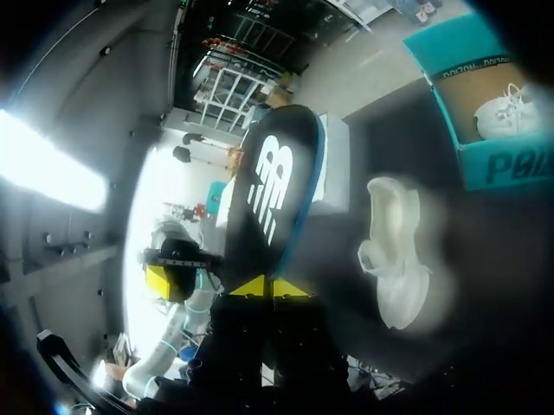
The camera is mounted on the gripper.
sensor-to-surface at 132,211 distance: 3.59 metres
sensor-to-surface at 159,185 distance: 3.96 metres
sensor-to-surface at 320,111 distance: 2.04 metres
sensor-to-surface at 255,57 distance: 2.53 metres
